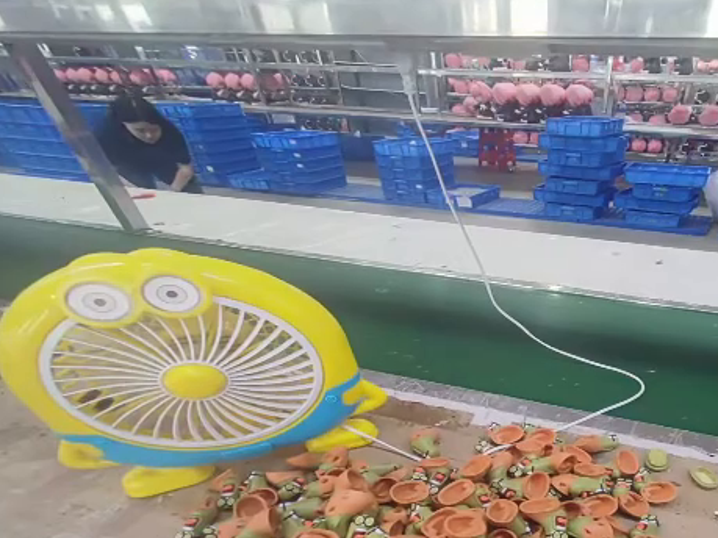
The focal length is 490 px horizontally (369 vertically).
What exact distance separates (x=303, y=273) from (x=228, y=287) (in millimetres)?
681

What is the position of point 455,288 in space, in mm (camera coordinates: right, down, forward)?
(170, 38, 951)

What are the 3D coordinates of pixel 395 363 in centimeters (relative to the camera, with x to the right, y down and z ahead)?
(4.0, 16.6, 69.6)

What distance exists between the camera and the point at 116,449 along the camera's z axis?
0.502 meters

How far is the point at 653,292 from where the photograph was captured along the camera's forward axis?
2.733 feet

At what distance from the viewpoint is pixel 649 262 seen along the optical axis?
1.003 m

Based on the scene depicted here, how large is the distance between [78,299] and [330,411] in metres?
0.214

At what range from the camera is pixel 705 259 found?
98.0 centimetres

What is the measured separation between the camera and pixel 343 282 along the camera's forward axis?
1053 millimetres

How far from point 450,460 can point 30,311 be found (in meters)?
0.356

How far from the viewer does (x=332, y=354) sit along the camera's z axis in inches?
18.92

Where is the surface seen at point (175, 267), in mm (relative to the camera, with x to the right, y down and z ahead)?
(-123, 6, 441)

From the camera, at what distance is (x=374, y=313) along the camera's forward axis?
88.3 cm

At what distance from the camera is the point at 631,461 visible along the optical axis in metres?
0.389

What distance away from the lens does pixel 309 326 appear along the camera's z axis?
18.49 inches
